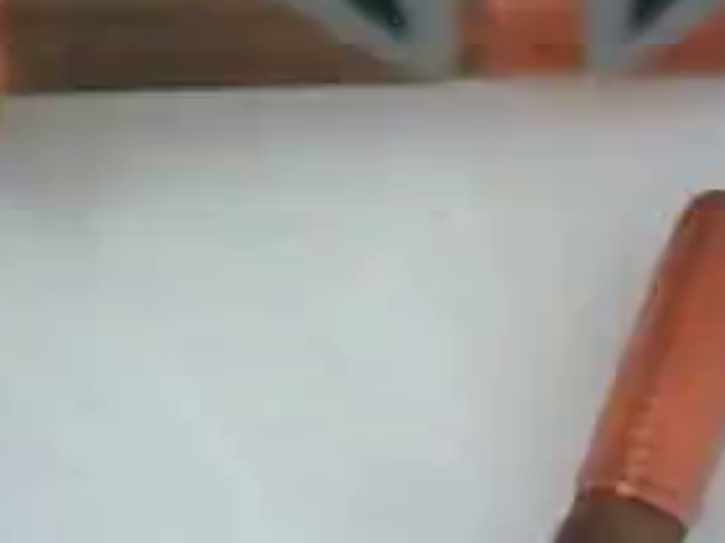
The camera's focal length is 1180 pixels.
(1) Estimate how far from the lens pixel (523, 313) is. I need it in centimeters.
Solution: 19.2 cm
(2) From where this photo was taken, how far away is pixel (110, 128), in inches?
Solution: 7.0 in
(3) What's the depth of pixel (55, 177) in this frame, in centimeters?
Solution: 17.7 cm
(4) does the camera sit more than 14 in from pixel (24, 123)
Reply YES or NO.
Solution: NO
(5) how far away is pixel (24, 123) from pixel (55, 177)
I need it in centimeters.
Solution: 1.0 cm
